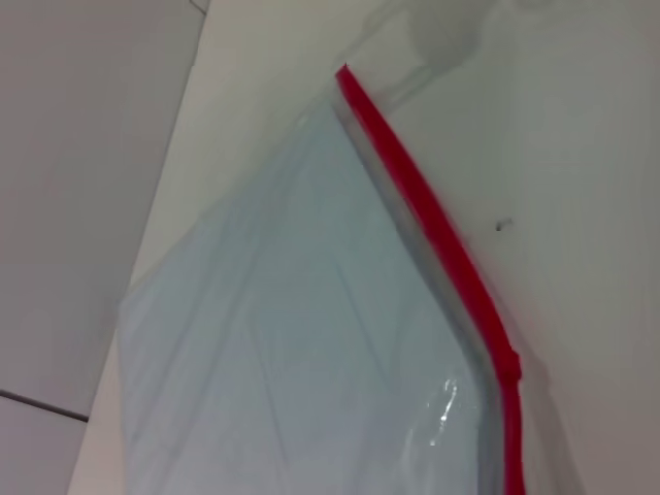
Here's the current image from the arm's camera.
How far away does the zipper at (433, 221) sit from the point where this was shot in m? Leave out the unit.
0.277

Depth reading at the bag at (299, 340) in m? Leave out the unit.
0.304

